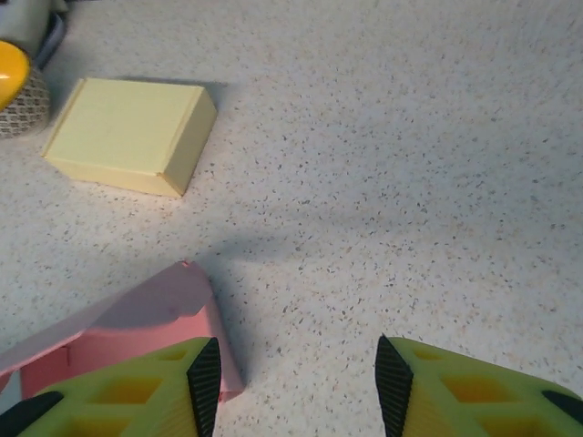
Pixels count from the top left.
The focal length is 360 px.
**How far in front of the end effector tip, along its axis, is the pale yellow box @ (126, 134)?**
27.8 centimetres.

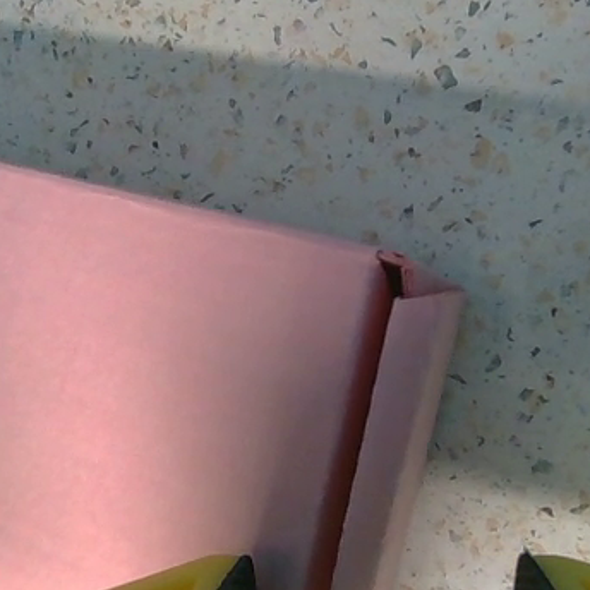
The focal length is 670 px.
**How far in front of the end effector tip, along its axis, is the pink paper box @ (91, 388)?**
2.1 centimetres.

